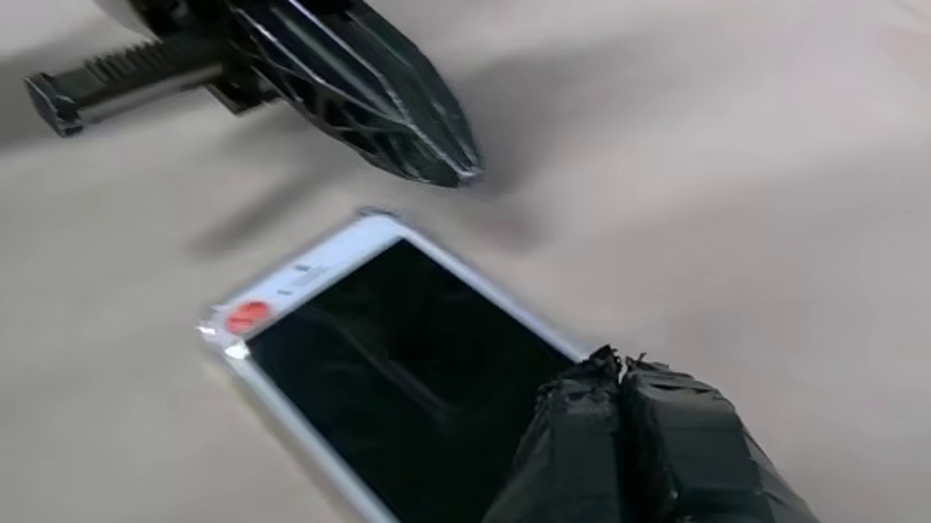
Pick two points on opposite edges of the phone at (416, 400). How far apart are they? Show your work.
Physical size ≈ 6.0 cm
Opposite edges: (319, 479), (526, 312)
Size in the image = √((526 - 319)² + (479 - 312)²) = 266 px
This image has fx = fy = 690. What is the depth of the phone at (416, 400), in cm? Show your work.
Depth = focal length × physical size / size in the image = 690 × 6.0 / 266 = 15.6 cm
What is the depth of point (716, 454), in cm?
6.9
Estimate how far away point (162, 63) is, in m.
0.168
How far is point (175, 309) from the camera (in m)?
0.177
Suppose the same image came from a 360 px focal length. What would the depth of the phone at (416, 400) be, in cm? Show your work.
Depth = focal length × physical size / size in the image = 360 × 6.0 / 266 = 8.1 cm
